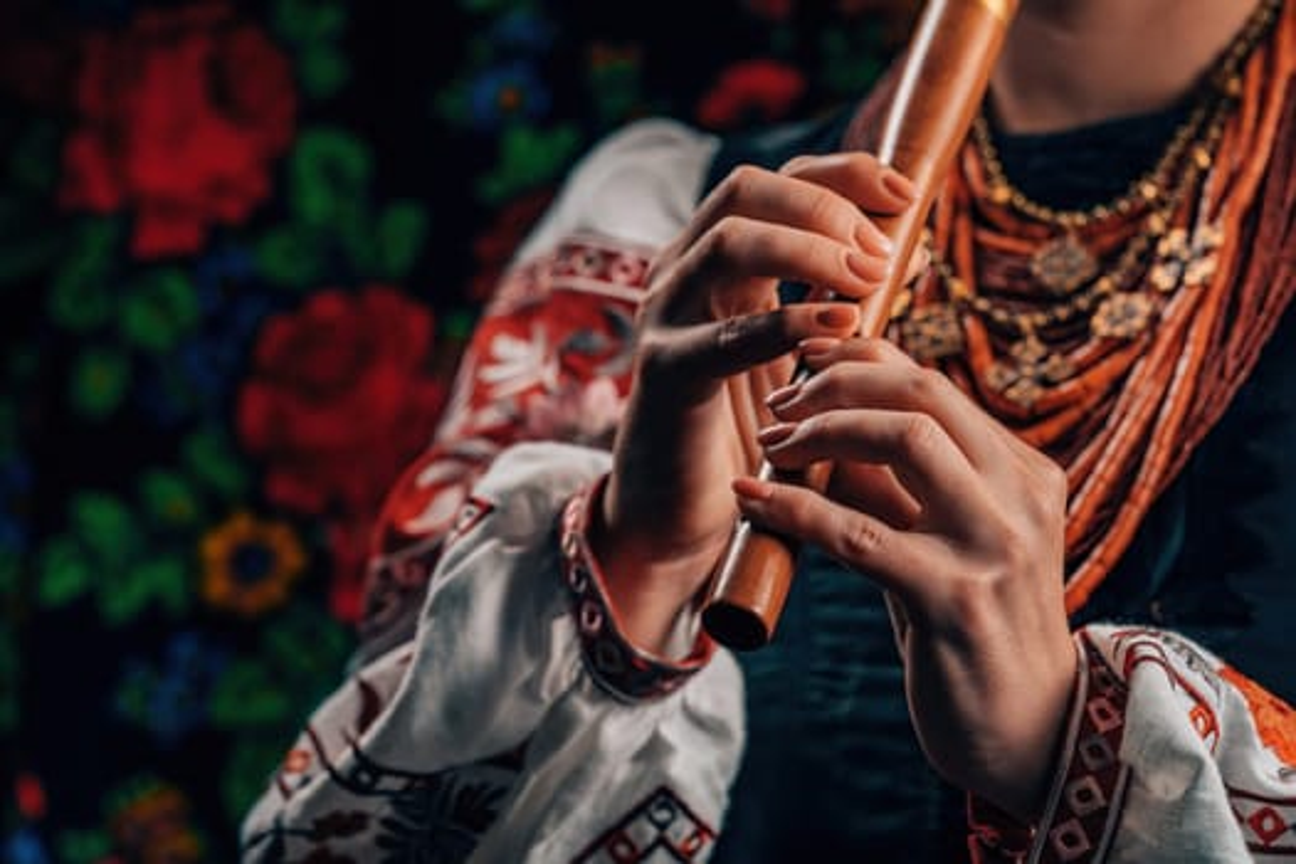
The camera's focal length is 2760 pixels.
> Of the two, pixel column 559, row 134 and the gold metallic pendant at column 1028, row 371, which is closest to the camera?
The nearer one is the gold metallic pendant at column 1028, row 371.
> Along the viewing direction, how far away is pixel column 349, row 398?
Pixel column 349, row 398 sits about 1.33 m away.
> Which lies at a shorter distance from the camera: pixel column 211, row 581 or pixel column 536, row 383?
Pixel column 536, row 383, by the look of it.
> Can you measure pixel column 559, row 134 to the gold metallic pendant at column 1028, row 371?
My estimate is 0.46 m.
